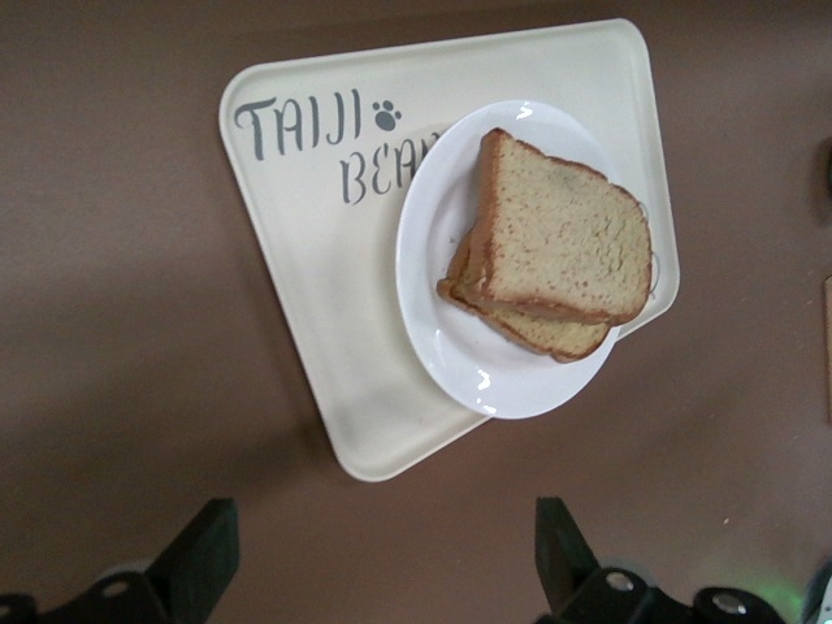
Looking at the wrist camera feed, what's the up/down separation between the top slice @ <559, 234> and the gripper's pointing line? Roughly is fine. 0.10 metres up.
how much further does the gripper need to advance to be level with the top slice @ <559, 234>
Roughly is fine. Around 0.17 metres.
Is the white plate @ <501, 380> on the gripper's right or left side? Right.
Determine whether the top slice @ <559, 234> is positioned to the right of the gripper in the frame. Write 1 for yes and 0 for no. 1
